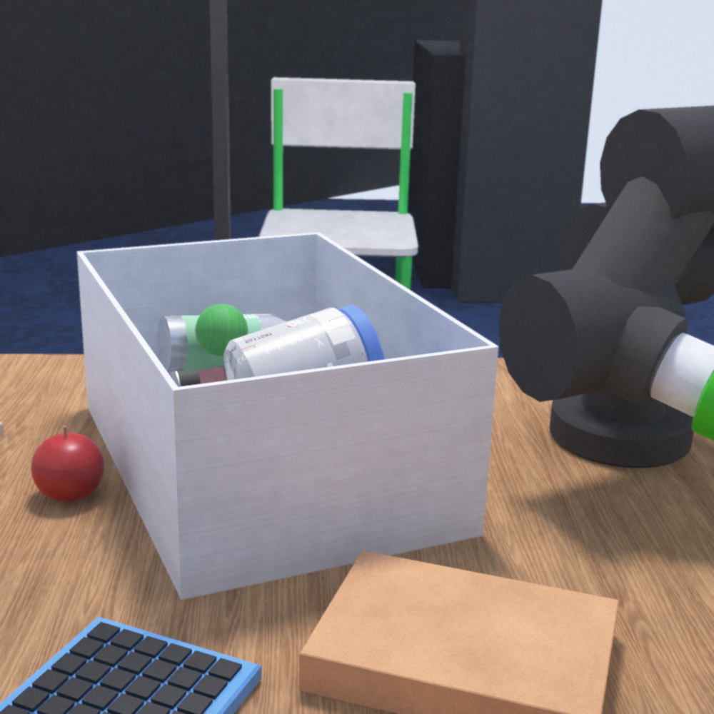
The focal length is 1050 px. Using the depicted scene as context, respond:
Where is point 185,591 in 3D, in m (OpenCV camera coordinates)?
(-0.128, 0.175, 0.784)

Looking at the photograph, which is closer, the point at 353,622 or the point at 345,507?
the point at 353,622

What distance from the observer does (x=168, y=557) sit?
80.9 cm

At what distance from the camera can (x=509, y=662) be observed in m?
0.68

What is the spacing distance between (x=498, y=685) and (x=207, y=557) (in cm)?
24.3

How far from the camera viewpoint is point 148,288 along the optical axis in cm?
108.6

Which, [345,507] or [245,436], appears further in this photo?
[345,507]

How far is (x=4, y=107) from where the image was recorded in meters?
4.12

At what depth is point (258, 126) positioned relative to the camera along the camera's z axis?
5.04 metres

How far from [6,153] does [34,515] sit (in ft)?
11.80

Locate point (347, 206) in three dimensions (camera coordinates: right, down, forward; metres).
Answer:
(-0.049, -0.764, 5.332)

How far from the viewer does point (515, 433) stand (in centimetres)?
107.8

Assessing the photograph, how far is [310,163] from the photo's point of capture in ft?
17.55

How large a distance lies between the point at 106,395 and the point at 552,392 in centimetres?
41.7

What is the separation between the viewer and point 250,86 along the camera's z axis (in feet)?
16.23

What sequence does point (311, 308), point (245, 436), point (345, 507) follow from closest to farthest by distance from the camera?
point (245, 436), point (345, 507), point (311, 308)

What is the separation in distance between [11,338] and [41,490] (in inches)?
104.00
